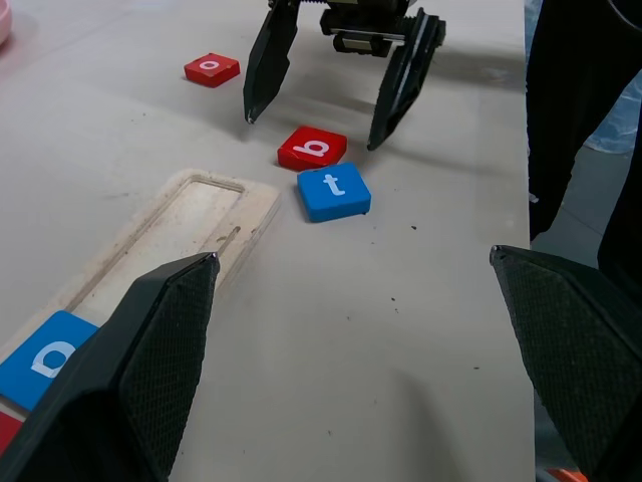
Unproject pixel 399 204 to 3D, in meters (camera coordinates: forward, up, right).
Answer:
(0.202, 0.019, 0.040)

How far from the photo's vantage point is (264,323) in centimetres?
15.3

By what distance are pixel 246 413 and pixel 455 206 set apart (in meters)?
0.139

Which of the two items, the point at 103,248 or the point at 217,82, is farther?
the point at 217,82

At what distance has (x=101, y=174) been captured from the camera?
218mm

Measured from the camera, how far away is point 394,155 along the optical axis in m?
0.231

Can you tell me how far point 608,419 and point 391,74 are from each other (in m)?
0.181

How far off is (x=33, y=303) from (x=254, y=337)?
94mm

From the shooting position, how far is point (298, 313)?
156mm

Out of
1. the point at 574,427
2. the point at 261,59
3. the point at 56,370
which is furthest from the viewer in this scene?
the point at 261,59

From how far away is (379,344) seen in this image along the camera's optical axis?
14.6cm

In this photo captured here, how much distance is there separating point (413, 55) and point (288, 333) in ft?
0.502

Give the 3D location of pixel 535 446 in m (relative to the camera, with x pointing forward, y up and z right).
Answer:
(0.122, -0.064, 0.067)

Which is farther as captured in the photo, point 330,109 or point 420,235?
point 330,109

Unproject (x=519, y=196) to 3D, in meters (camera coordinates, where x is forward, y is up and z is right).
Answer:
(0.208, 0.024, 0.104)

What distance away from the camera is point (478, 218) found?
195 mm

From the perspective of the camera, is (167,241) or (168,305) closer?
(168,305)

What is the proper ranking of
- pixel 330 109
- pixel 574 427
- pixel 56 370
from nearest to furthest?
pixel 574 427 < pixel 56 370 < pixel 330 109

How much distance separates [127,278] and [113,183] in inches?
2.87

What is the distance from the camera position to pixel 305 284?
6.55 inches

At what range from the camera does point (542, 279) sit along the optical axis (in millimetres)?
81

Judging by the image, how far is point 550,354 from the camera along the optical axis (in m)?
0.078
